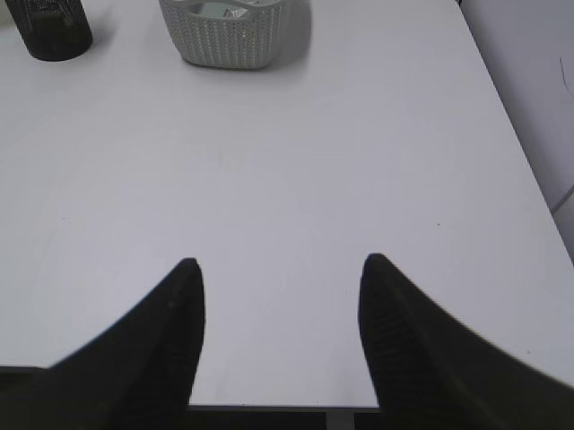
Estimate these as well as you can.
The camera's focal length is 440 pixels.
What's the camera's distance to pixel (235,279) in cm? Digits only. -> 35.5
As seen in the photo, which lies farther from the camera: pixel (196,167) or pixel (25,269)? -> pixel (196,167)
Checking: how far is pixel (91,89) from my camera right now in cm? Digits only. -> 49.9
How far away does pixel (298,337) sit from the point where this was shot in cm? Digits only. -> 32.7
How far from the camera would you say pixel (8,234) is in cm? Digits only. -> 37.5
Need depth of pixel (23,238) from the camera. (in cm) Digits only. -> 37.3
